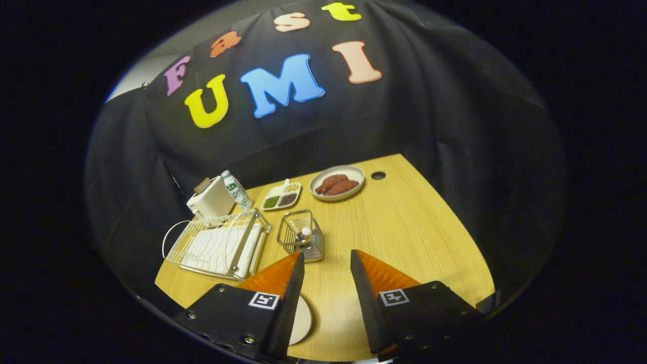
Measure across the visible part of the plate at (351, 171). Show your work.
Real size ≈ 20.7 cm
Edge pixels: (310, 192), (364, 174)
Apparent size = √((364 − 310)² + (192 − 174)²) = 57 px
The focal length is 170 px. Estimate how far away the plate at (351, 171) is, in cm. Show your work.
Depth = focal length × real size / apparent size = 170 × 20.7 / 57 = 61.7 cm
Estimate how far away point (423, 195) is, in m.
0.419
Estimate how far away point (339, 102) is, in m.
0.640
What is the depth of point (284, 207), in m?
0.579
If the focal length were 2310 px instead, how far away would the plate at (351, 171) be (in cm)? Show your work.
Depth = focal length × real size / apparent size = 2310 × 20.7 / 57 = 838.9 cm
